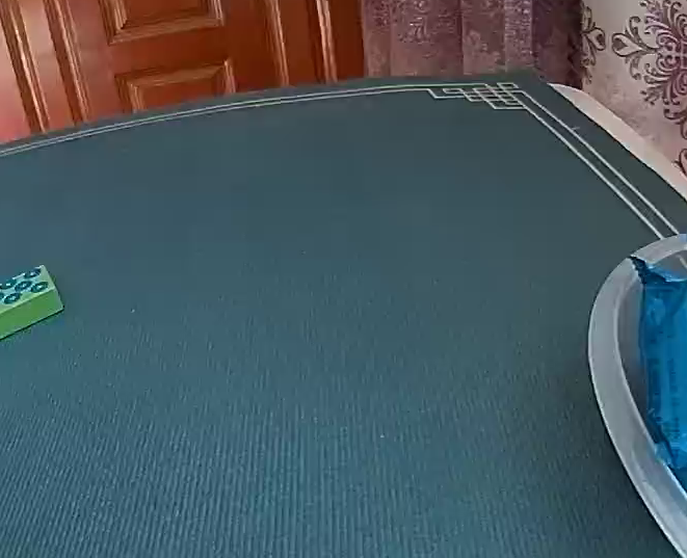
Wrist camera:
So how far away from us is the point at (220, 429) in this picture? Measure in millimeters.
222 mm
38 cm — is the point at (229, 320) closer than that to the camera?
Yep
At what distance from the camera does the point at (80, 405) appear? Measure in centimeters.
23.6 cm
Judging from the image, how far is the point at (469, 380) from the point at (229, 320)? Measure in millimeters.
107 mm
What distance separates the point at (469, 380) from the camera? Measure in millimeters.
236 mm
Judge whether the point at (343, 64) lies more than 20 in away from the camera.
Yep
